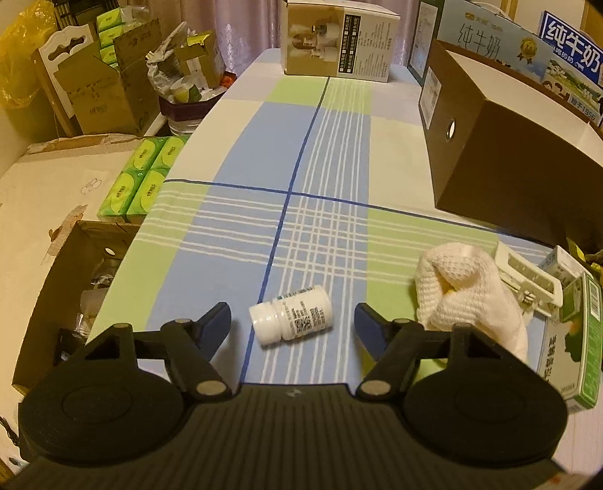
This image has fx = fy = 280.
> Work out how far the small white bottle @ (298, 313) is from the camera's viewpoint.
15.7 cm.
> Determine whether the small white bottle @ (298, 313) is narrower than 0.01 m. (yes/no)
No.
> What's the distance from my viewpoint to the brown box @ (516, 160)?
17.4 cm.
